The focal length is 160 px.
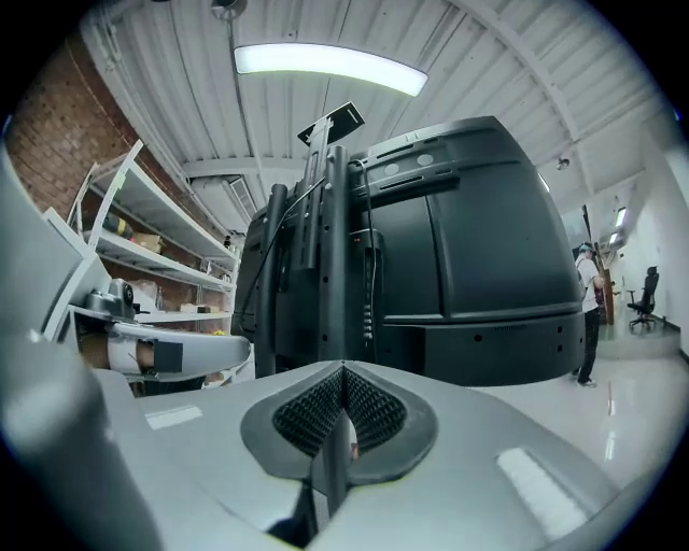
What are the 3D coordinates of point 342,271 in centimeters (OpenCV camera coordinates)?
(-0.3, -1.2, 25.5)

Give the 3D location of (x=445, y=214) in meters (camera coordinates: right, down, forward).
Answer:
(0.203, -0.131, 0.288)

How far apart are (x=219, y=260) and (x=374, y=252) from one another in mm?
2818

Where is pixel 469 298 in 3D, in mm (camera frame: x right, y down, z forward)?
(214, 33, 239)

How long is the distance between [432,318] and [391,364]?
115mm

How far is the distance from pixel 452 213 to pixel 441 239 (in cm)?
6.2

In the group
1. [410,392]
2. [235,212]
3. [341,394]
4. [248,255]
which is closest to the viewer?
[410,392]

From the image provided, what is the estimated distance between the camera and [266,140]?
1.356 metres

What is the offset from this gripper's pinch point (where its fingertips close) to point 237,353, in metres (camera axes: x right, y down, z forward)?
(-0.081, 0.008, 0.006)

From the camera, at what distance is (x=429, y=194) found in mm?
248

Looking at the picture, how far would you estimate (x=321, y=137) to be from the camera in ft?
1.373

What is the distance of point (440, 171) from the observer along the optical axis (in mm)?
224

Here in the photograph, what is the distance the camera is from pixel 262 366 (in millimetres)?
324

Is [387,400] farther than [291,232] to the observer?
No

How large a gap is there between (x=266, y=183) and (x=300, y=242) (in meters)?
2.254

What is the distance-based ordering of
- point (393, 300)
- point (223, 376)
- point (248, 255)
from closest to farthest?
point (393, 300) < point (248, 255) < point (223, 376)

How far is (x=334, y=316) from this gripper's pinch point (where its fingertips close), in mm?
132

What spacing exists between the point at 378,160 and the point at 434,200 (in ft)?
0.480

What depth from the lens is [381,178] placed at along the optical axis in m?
0.285

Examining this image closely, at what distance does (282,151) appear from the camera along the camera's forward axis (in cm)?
152.8

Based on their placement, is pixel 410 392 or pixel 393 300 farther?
pixel 393 300

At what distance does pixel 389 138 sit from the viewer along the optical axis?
1.399 metres

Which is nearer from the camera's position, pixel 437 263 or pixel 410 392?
pixel 410 392

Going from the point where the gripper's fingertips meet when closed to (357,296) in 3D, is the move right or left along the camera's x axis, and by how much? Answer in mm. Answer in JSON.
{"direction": "right", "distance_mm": 33}

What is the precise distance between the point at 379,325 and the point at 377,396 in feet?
0.825

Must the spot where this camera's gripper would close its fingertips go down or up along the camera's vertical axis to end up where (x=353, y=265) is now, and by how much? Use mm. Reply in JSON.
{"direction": "up", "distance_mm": 83}

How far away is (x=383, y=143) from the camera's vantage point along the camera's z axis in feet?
1.472
